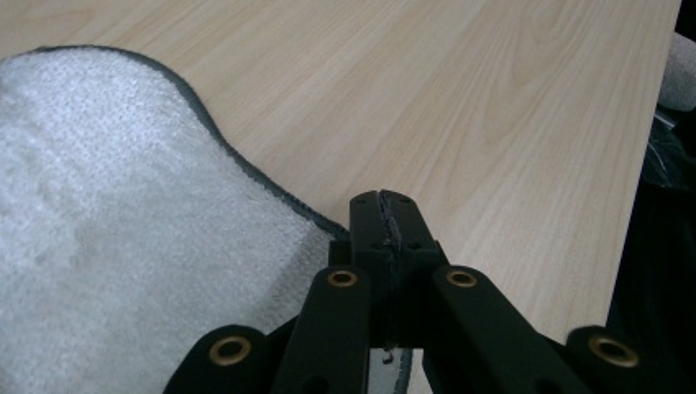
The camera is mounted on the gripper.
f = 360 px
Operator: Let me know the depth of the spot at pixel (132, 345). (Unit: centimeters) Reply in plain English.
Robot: As far as I can tell, the spot at pixel (132, 345) is 10.1 cm from the camera.
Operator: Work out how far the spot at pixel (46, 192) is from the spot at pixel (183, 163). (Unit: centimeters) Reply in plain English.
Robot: A string stretched from the spot at pixel (46, 192) to the spot at pixel (183, 163) would measure 4.1 cm.
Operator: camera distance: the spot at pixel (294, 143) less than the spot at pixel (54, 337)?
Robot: no
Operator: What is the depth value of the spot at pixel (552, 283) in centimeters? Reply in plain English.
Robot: The distance between the lens and the spot at pixel (552, 283) is 13.5 cm.
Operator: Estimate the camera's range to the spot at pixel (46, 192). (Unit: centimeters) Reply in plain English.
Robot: The spot at pixel (46, 192) lies at roughly 11.2 cm from the camera.
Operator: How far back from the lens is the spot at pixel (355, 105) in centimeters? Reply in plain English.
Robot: In camera coordinates, the spot at pixel (355, 105) has a depth of 15.2 cm.
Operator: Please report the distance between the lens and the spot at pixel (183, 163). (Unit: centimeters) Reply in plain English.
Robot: The distance from the camera to the spot at pixel (183, 163) is 12.6 cm.
